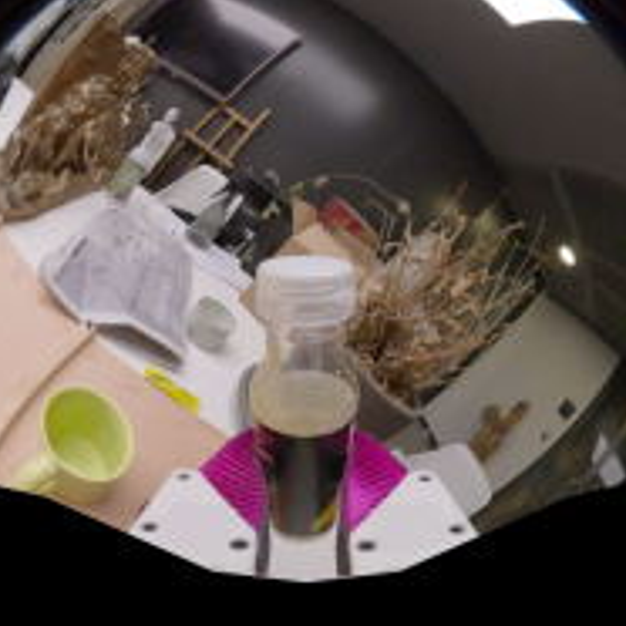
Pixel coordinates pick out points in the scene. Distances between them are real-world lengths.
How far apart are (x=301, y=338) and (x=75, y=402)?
20.9 cm

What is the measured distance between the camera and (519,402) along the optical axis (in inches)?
101.80

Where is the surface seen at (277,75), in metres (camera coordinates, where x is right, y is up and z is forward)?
(-0.272, 1.900, 1.753)

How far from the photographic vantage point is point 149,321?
394mm

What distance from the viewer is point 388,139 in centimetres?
213.6

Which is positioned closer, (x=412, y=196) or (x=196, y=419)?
(x=196, y=419)

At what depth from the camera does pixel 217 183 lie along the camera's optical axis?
1.52m

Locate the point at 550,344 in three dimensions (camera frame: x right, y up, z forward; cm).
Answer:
(307.3, -40.6, 283.0)

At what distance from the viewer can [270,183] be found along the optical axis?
5.847 feet

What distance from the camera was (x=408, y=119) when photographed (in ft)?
6.74

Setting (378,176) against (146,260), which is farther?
(378,176)

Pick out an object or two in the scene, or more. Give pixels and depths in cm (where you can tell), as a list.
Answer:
- chair (250, 126): 188.0 cm
- yellow-green cup (79, 445): 18.1 cm
- folded newspaper (126, 270): 43.7 cm
- clear plastic bottle (301, 385)

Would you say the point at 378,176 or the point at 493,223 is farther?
the point at 493,223

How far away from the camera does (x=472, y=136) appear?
214.5 centimetres

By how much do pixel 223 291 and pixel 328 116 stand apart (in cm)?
202.6

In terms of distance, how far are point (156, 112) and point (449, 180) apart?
8.765ft

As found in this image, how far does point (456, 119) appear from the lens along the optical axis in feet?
6.75

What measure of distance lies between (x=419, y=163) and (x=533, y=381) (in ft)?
9.41
